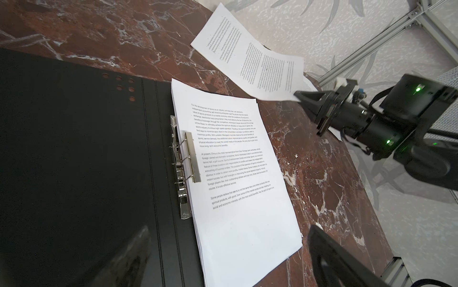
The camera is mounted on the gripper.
Question: Would a coin placed midway between the folder and the metal clip bar be on the right of the metal clip bar in the photo?
Answer: No.

Question: Suppose the folder stays put and the metal clip bar is blown away from it. Would the metal clip bar drift to the right in the photo?
Answer: Yes.

